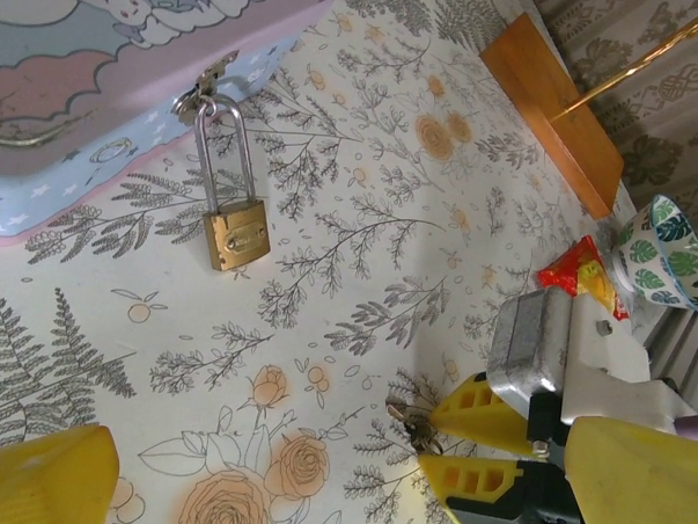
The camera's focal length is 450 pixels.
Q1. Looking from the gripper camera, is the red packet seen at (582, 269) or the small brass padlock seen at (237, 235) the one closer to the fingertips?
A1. the small brass padlock

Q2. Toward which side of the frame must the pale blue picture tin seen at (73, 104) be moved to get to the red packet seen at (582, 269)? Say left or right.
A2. right

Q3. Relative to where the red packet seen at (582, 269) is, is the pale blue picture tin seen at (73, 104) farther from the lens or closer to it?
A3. closer

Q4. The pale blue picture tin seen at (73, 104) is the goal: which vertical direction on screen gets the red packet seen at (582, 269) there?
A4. up

